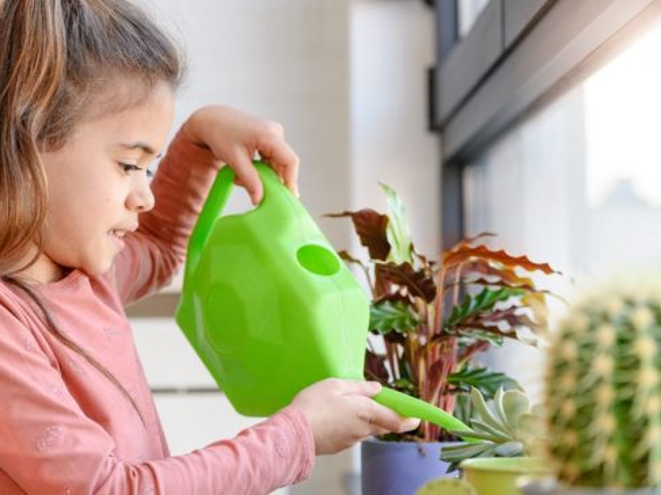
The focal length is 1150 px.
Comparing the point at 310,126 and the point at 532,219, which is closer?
the point at 532,219

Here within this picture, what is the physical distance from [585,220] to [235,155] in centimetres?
44

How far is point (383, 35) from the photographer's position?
2.08 meters

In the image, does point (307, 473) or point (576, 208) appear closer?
point (307, 473)

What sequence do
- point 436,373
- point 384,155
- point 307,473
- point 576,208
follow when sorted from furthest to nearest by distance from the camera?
point 384,155
point 576,208
point 436,373
point 307,473

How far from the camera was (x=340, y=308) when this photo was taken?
0.98m

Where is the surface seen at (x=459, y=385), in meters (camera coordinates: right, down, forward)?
(0.13, 0.14, 1.16)

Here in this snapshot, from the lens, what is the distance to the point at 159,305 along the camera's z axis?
2211mm

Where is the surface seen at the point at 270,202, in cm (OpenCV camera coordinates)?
(-5, -4, 106)

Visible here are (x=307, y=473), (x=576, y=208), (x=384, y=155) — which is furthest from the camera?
(x=384, y=155)

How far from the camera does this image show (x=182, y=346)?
2.22m

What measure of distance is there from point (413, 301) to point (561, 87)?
0.33 meters

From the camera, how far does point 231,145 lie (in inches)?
45.6

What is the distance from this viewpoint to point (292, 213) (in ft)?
3.41

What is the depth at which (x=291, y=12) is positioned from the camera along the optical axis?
223 centimetres

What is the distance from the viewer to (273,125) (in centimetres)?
115

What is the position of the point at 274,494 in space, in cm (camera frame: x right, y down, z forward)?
(-10, 46, 213)

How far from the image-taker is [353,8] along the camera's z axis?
2.06 m

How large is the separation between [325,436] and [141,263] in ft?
1.48

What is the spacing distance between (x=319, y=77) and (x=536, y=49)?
40.4 inches

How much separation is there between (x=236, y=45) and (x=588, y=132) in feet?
3.42

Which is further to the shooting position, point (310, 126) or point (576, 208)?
point (310, 126)

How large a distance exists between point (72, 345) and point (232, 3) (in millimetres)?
1330
